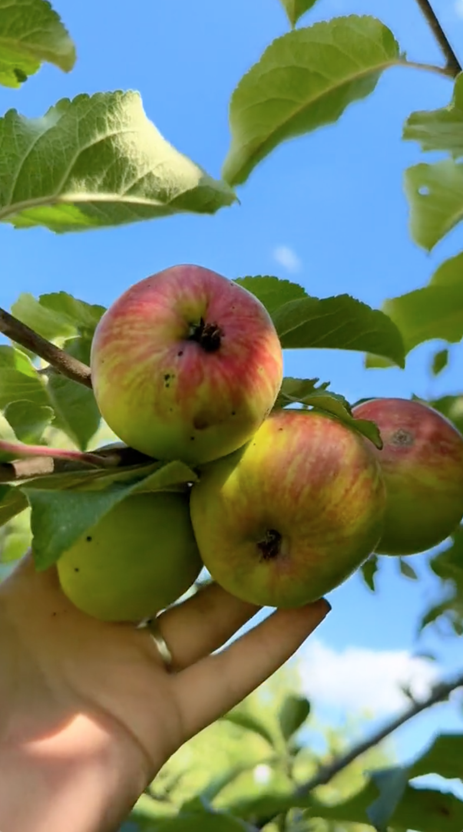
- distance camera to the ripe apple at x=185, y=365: 35.4 cm.
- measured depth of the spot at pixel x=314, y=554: 37.2 cm.
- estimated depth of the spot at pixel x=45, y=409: 46.6 cm.
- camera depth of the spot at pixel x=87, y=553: 39.7 cm.
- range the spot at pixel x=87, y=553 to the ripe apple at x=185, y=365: 8.1 cm.
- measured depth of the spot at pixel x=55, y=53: 38.8 cm.
